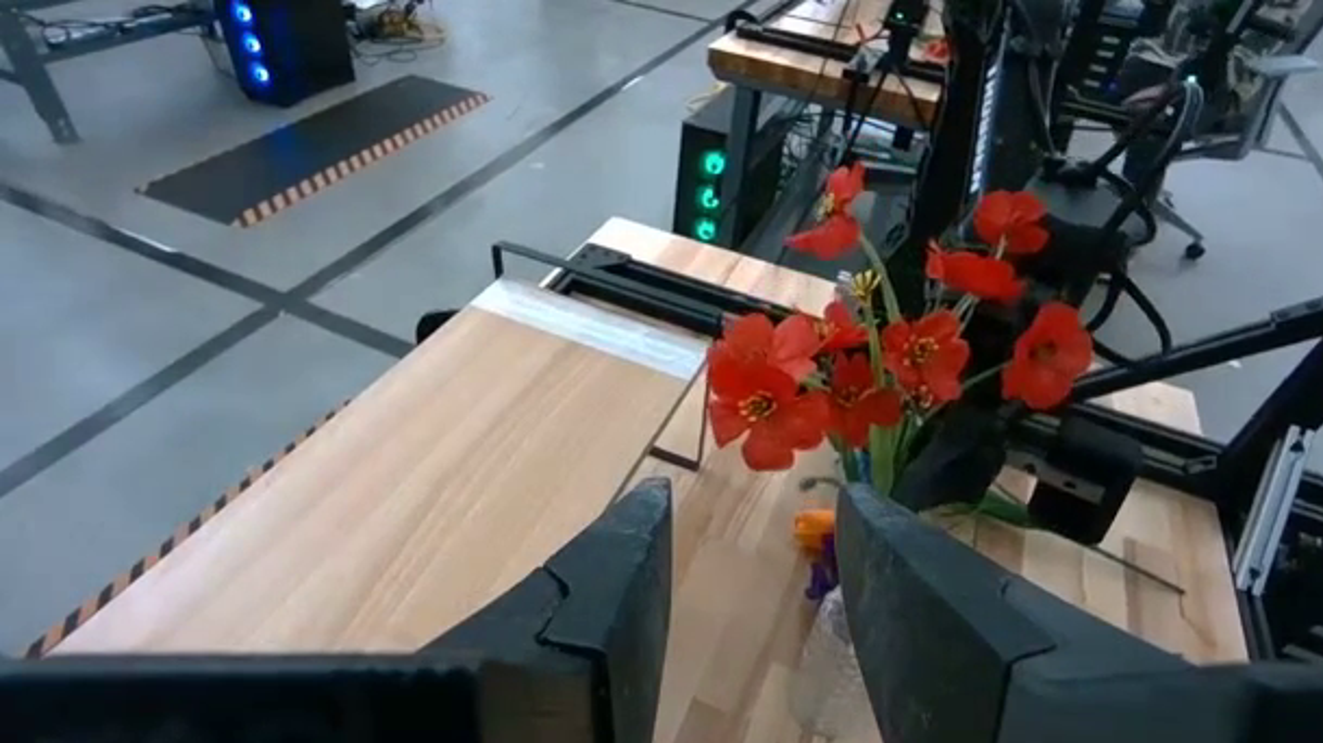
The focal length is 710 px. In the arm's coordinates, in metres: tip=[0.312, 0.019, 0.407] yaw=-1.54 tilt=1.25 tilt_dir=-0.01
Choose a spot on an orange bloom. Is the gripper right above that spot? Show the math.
Orange bloom: at (1011, 213)
Where the gripper would land: below the picture
Gap right in the picture ≈ 0.157 m
Gap up in the picture ≈ 0.271 m
Picture right, in the arm's axes = (cos(yaw), sin(yaw)) = (cos(-1.54), sin(-1.54)) = (0.031, -1.000)
Picture up, in the arm's axes = (-sin(yaw), cos(yaw)) = (1.000, 0.031)
Move = gap right × picture right + gap up × picture up = 0.157 × (0.031, -1.000) + 0.271 × (1.000, 0.031) = (0.276, -0.149) m
Target = tip + move = (0.312, 0.019) + (0.276, -0.149) = (0.588, -0.130) m
Length of the move = √(0.276² + (-0.149)²) = 0.314 m
Lined up (within 0.02 m)? 0.314 ≥ 0.02, so no
